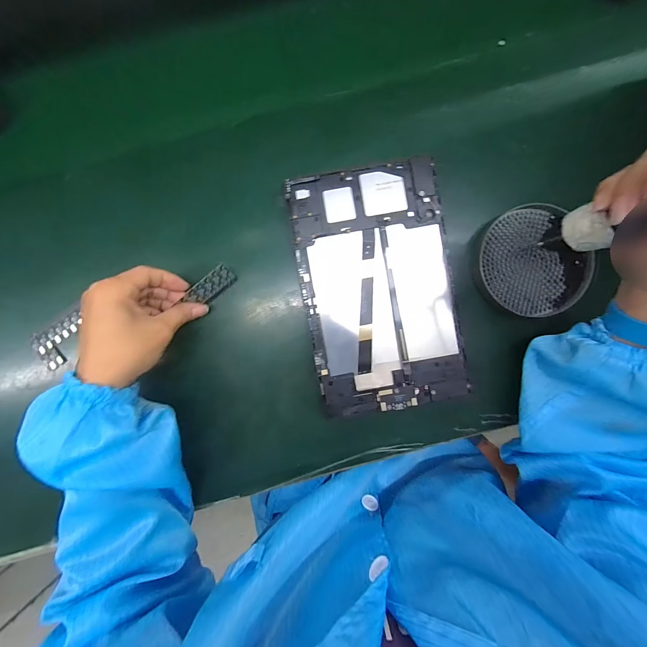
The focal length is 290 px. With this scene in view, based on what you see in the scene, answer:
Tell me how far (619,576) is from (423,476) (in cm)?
17.0

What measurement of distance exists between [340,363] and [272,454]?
12.6 centimetres

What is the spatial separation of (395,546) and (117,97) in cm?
56.7

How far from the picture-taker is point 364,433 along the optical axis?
0.311m

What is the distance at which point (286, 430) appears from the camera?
0.312 meters

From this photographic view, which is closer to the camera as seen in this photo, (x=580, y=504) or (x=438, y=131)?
(x=580, y=504)

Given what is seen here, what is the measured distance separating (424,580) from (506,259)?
0.976ft

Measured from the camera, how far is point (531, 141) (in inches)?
12.37

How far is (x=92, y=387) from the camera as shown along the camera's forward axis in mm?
219

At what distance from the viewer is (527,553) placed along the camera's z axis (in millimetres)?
229

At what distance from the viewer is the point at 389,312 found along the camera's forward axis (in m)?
0.290

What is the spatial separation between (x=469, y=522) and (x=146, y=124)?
0.578 m

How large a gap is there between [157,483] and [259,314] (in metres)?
0.181

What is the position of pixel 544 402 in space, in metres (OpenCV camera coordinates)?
(0.207, 0.074, 0.272)

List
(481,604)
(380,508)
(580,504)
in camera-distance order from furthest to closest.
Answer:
1. (380,508)
2. (580,504)
3. (481,604)

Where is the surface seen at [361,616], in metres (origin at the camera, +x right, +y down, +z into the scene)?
(0.024, 0.184, 0.182)

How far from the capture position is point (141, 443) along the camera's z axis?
0.241 m

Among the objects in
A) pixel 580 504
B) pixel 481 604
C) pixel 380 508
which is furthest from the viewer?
pixel 380 508

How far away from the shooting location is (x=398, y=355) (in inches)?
11.42

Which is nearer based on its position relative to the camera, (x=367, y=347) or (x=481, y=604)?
(x=481, y=604)

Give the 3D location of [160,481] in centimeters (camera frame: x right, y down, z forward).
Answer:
(-14.6, 14.2, 26.0)

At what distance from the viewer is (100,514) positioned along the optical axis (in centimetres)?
23.2

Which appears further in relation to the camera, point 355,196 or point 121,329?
point 355,196
